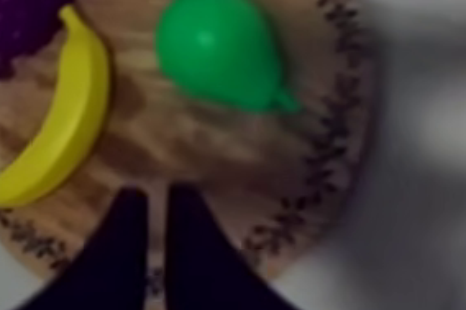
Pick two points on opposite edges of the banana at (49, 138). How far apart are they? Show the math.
Physical size ≈ 12.4 cm
Opposite edges: (20, 206), (96, 35)
Size in the image = √((96 − 20)² + (206 − 35)²) = 187 px
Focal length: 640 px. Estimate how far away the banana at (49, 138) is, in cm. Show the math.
Depth = focal length × physical size / size in the image = 640 × 12.4 / 187 = 42.4 cm
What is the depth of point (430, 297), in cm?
33.7
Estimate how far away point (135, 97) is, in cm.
41.5
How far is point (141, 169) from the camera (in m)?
0.408
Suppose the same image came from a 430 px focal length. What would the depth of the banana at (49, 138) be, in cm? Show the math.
Depth = focal length × physical size / size in the image = 430 × 12.4 / 187 = 28.5 cm
